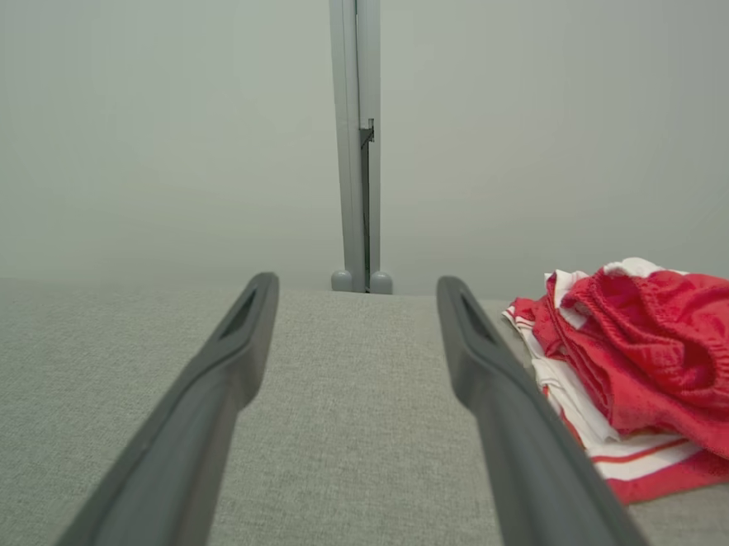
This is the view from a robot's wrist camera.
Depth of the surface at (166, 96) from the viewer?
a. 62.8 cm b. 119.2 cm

a.

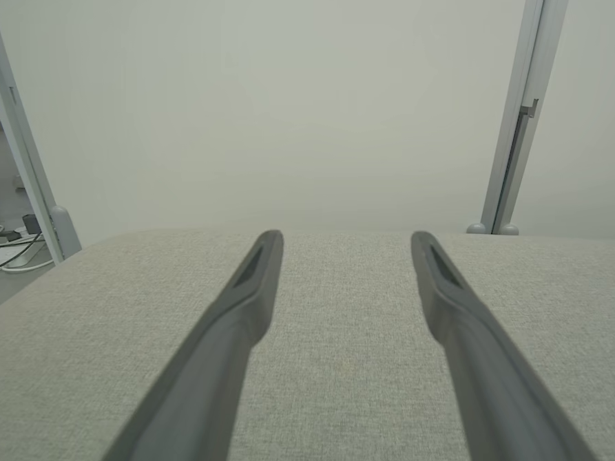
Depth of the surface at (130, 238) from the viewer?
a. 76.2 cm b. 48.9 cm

b.

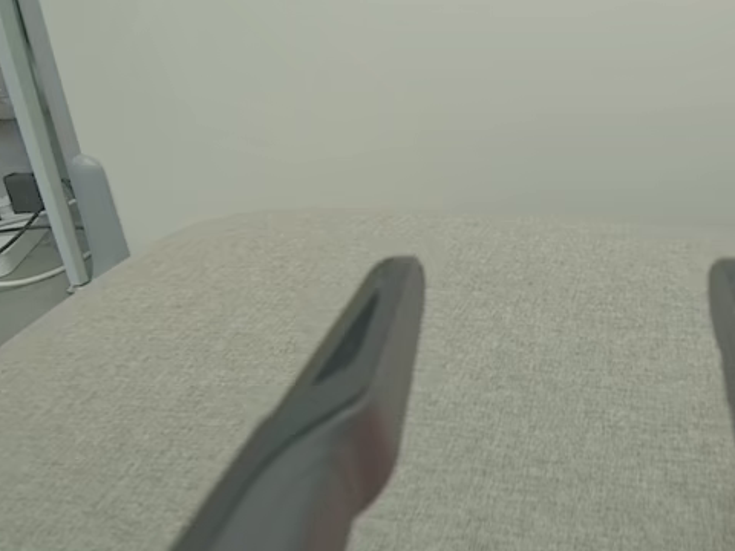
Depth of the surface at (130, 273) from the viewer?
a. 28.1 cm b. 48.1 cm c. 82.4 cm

b.

